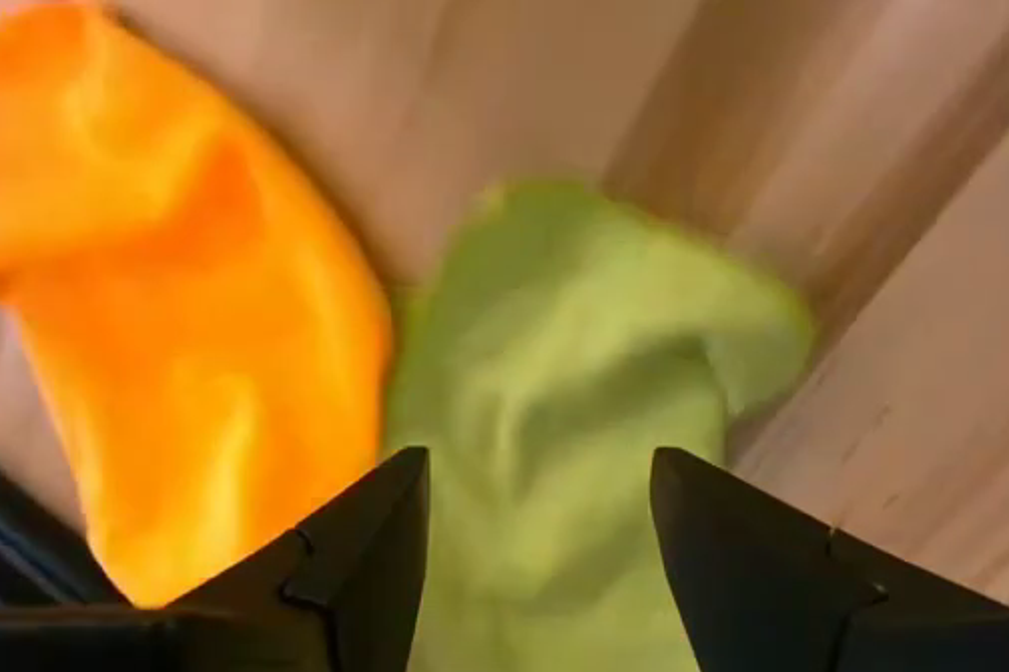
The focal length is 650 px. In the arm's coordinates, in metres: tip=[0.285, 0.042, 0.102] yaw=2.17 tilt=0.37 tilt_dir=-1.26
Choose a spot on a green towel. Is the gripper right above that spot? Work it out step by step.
Green towel: at (570, 382)
Where the gripper would land: (641, 350)
Error right in the image ≈ -0.022 m
Error up in the image ≈ -0.011 m
Image right, in the arm's axes = (cos(yaw), sin(yaw)) = (cos(2.17), sin(2.17)) = (-0.564, 0.826)
Image up, in the arm's axes = (-sin(yaw), cos(yaw)) = (-0.826, -0.564)
Move = error right × image right + error up × image up = -0.022 × (-0.564, 0.826) + (-0.011) × (-0.826, -0.564) = (0.021, -0.012) m
Goal = tip + move = (0.285, 0.042) + (0.021, -0.012) = (0.306, 0.030) m
Length of the move = √(0.021² + (-0.012)²) = 0.024 m
Lined up (within 0.02 m)? 0.024 ≥ 0.02, so no
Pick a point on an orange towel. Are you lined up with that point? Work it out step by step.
Orange towel: at (147, 301)
Where the gripper would land: (641, 350)
Error right in the image ≈ -0.202 m
Error up in the image ≈ 0.007 m
Image right, in the arm's axes = (cos(yaw), sin(yaw)) = (cos(2.17), sin(2.17)) = (-0.564, 0.826)
Image up, in the arm's axes = (-sin(yaw), cos(yaw)) = (-0.826, -0.564)
Move = error right × image right + error up × image up = -0.202 × (-0.564, 0.826) + 0.007 × (-0.826, -0.564) = (0.108, -0.171) m
Goal = tip + move = (0.285, 0.042) + (0.108, -0.171) = (0.393, -0.129) m
Length of the move = √(0.108² + (-0.171)²) = 0.202 m
Lined up (within 0.02 m)? 0.202 ≥ 0.02, so no
